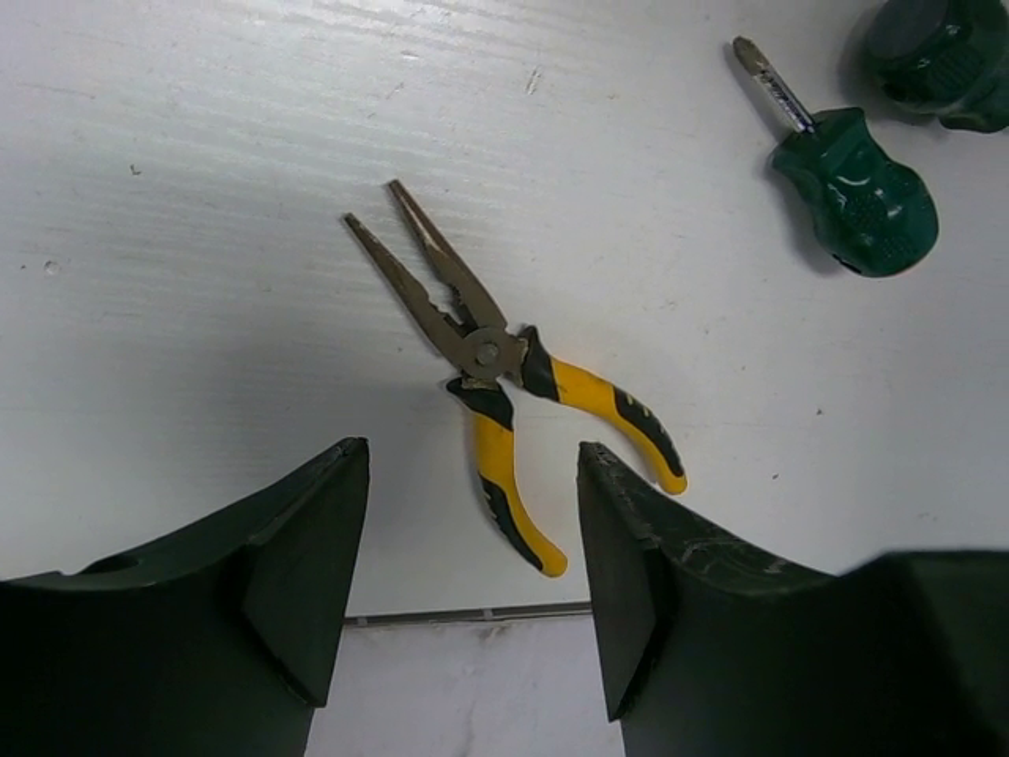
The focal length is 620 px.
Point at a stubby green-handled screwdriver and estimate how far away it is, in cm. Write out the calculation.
Position in the image: (871, 204)
Edge pixels: (736, 57), (916, 262)
Apparent span = sqrt((916 - 736)**2 + (262 - 57)**2) = 273 px
Real span ~ 9.2 cm
Depth = focal length * real span / apparent span = 620 * 9.2 / 273 = 20.9 cm
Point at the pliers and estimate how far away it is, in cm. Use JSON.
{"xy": [475, 339], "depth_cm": 19.8}
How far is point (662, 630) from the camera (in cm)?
7.2
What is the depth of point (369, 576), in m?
0.24
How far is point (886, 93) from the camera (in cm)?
19.4
